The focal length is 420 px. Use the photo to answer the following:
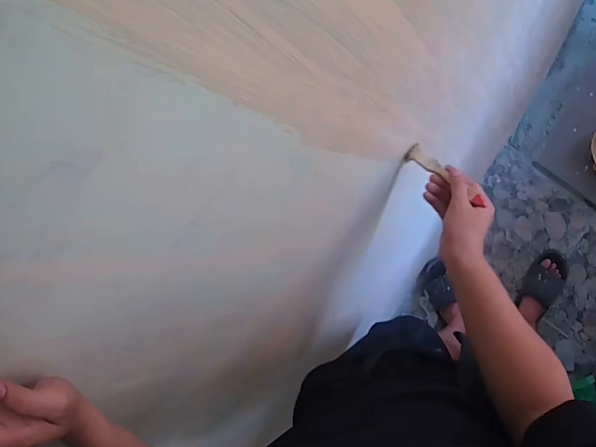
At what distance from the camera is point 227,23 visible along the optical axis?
228mm

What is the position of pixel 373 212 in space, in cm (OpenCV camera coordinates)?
(11.9, -1.7, 64.9)

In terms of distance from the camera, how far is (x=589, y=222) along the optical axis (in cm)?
111.1

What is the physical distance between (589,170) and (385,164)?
974 mm

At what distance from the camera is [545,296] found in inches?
44.54

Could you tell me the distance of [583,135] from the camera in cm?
111.2

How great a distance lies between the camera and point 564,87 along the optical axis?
1.129 m

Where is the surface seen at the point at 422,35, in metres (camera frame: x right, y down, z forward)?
(0.136, -0.208, 0.413)

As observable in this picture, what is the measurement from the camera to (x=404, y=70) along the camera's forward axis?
17.19 inches

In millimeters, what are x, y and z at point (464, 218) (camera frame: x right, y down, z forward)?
(211, -4, 501)

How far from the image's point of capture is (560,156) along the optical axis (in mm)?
1143

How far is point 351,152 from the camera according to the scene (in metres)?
0.459

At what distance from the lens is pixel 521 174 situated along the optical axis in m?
1.223
